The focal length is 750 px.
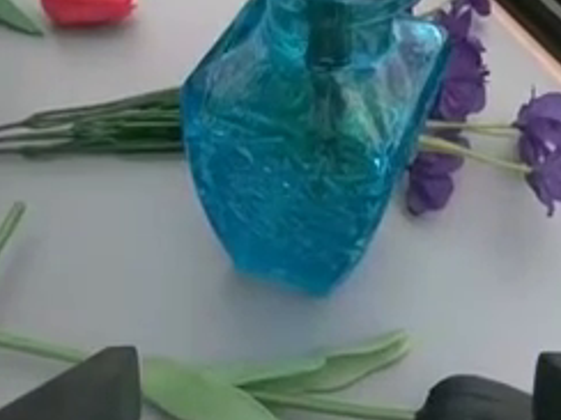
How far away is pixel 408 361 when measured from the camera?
258 millimetres

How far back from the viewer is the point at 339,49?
0.644ft

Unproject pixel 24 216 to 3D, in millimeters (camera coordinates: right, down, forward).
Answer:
(-100, 3, 289)

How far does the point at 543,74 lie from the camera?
0.363 m

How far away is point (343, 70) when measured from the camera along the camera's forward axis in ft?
0.657

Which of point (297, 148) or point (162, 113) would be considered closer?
point (297, 148)

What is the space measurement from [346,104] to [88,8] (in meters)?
0.197

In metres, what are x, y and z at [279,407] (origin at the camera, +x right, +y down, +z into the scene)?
(0.000, 0.065, 0.240)

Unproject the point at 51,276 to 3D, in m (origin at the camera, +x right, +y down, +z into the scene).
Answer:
(-0.084, 0.025, 0.272)

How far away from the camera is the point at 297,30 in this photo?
0.196 metres

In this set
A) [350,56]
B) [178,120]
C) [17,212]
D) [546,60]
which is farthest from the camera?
[546,60]

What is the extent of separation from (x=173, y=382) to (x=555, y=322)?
0.141 meters

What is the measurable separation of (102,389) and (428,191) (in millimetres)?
227

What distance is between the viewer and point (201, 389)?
23.4cm

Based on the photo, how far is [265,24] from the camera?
0.684 ft

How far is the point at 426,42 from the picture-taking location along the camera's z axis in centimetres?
22.3

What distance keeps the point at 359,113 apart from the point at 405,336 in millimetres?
94

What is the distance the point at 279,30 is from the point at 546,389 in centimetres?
12.8

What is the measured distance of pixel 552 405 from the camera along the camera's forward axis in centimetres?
9.9

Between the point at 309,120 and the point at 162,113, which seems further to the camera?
the point at 162,113

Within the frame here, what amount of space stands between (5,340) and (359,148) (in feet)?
0.454

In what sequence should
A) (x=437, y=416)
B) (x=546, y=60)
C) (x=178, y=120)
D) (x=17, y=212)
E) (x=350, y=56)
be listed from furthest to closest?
1. (x=546, y=60)
2. (x=178, y=120)
3. (x=17, y=212)
4. (x=437, y=416)
5. (x=350, y=56)

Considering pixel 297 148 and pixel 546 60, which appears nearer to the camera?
pixel 297 148
